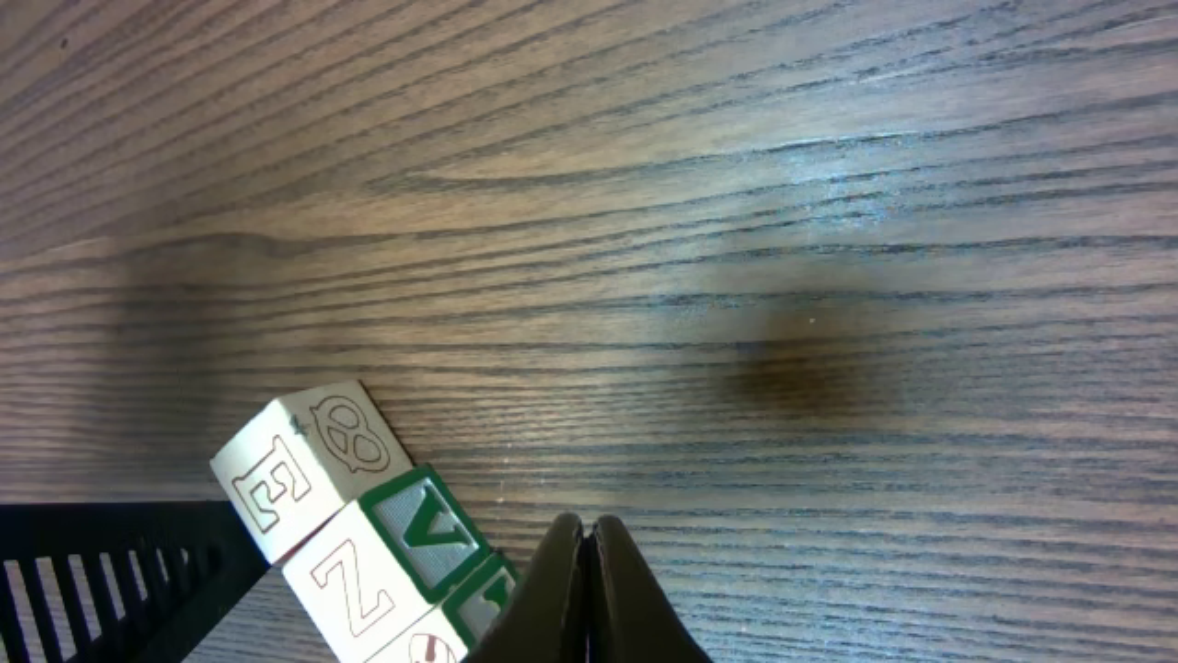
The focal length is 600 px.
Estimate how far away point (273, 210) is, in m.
0.173
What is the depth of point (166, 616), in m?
0.130
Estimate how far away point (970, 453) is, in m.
0.120
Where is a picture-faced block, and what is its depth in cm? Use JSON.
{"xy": [313, 452], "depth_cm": 13.7}
